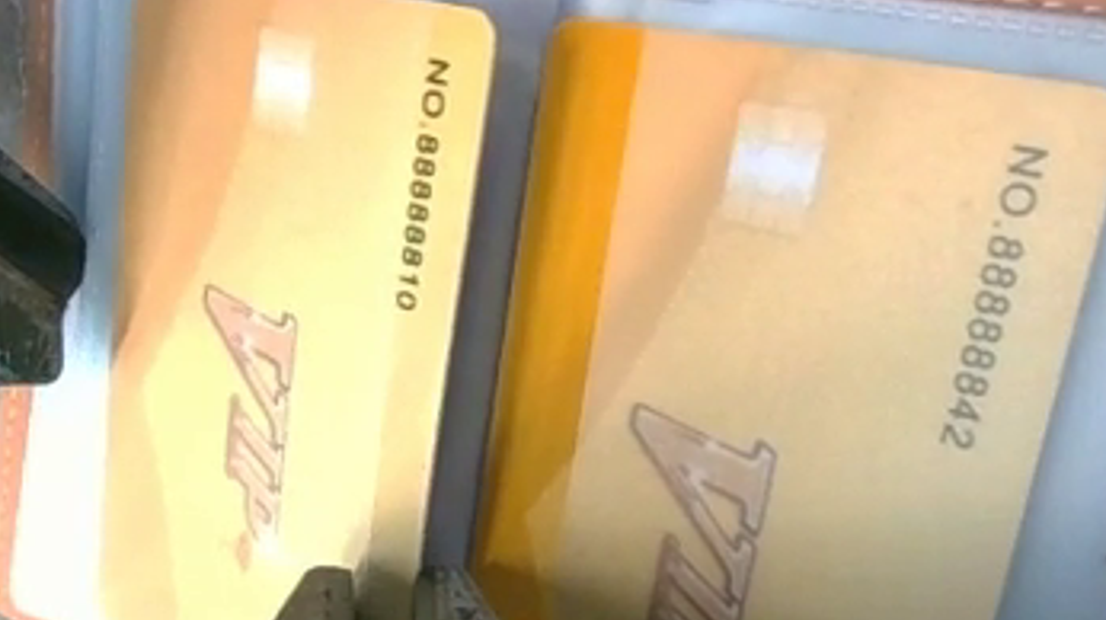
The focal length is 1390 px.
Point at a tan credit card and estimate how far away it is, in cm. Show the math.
Location: (816, 215)
Opposite edges: (500, 397), (1031, 478)
Size in pixels = √((1031 − 500)² + (478 − 397)²) = 537 px
Actual size ≈ 5.1 cm
Depth = focal length × actual size / size in pixels = 1390 × 5.1 / 537 = 13.2 cm
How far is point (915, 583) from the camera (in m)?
0.120
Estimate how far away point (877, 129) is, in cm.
11.8
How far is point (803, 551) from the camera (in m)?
0.125
